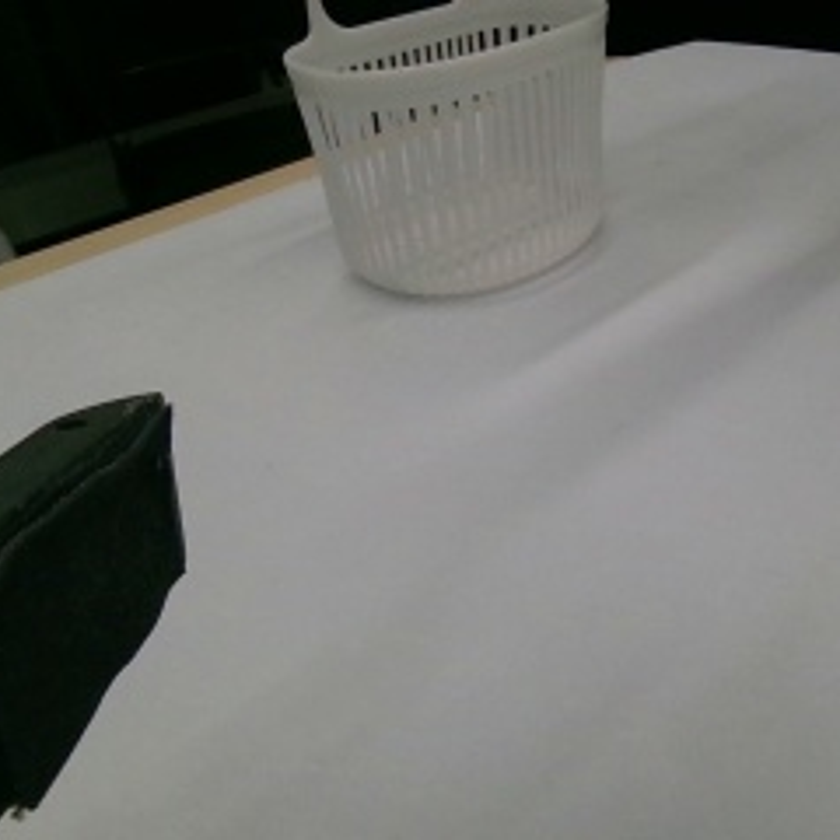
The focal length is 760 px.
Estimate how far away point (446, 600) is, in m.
0.196
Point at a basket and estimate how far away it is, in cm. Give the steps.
Pixel: (453, 159)
Endpoints: (313, 148), (600, 148)
Span in the image = 600 - 313 = 287 px
Physical span ~ 11.9 cm
Depth = focal length * physical span / span in the image = 760 * 11.9 / 287 = 31.5 cm
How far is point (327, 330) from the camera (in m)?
0.315
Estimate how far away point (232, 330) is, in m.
0.321
